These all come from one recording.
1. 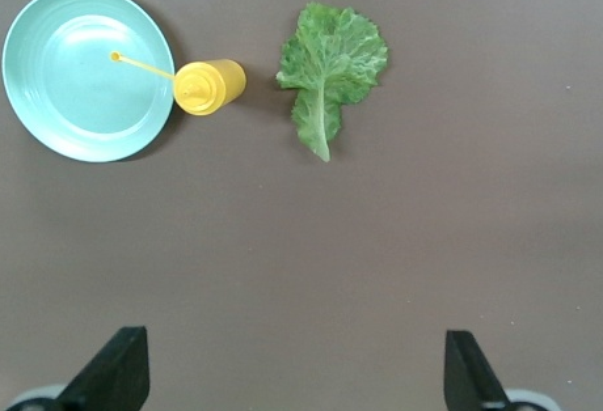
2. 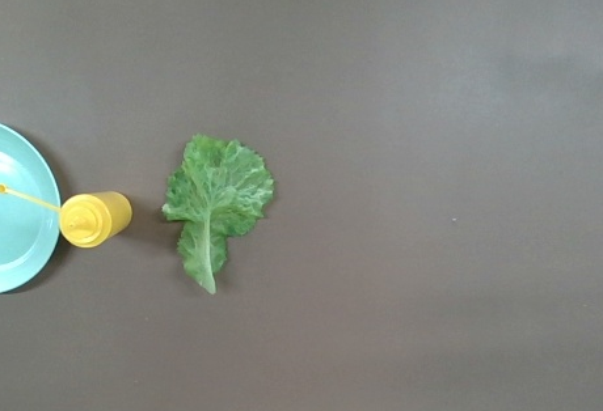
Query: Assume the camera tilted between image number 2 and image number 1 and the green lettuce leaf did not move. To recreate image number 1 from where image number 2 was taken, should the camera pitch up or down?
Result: down
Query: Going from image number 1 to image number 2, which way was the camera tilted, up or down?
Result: up
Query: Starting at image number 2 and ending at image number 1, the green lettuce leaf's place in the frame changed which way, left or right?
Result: right
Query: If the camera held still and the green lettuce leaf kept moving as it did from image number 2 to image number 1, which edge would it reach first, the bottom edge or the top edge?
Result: the top edge
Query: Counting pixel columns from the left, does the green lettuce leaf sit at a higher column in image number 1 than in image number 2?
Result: yes
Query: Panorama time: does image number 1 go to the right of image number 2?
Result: no
